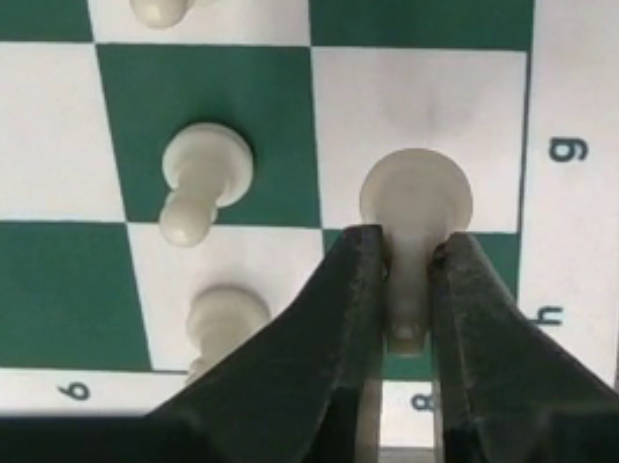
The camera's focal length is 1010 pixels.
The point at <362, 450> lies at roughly 7.2 cm from the camera.
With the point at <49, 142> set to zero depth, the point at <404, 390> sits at -8.2 cm.
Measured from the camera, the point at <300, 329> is 10.3 cm away.
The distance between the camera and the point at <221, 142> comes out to 17.7 cm.
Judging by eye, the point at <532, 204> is 18.1 cm from the camera.
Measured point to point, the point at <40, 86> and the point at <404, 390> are 10.3 cm apart.
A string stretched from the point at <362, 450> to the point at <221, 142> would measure 11.1 cm.
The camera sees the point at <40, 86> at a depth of 18.0 cm.
